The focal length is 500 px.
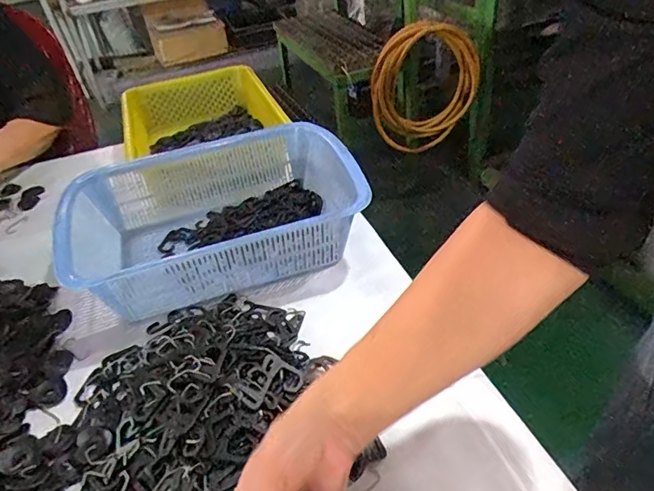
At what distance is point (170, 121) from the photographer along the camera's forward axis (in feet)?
3.297

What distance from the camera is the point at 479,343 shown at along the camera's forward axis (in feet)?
1.085

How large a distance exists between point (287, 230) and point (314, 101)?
79.56 inches

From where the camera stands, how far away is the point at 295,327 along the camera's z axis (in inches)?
22.05

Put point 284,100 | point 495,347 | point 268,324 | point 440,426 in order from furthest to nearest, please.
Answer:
point 284,100
point 268,324
point 440,426
point 495,347

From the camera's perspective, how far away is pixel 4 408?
19.24 inches

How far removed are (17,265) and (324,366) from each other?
48.9 cm

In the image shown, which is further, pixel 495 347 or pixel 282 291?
pixel 282 291

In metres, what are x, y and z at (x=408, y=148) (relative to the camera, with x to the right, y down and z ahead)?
(0.283, -0.337, 1.726)

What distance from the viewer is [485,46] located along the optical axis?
1.660m

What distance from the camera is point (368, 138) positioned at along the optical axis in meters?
2.005

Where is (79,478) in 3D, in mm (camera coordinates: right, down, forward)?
(-220, 206, 440)

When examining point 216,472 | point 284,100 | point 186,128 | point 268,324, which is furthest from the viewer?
point 284,100

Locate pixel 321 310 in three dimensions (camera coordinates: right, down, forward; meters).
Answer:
(-0.007, 0.076, 0.582)

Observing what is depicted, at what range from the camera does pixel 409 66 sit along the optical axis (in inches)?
64.19

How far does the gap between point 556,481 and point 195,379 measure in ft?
1.042

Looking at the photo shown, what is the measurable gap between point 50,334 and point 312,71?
2.135 meters

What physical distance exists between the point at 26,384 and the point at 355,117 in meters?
1.597

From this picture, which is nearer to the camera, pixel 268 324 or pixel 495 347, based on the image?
pixel 495 347

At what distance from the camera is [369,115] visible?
1.947 metres

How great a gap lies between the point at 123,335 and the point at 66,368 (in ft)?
0.217

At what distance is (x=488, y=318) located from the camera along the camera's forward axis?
0.329 m

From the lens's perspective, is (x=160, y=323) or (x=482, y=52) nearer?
(x=160, y=323)
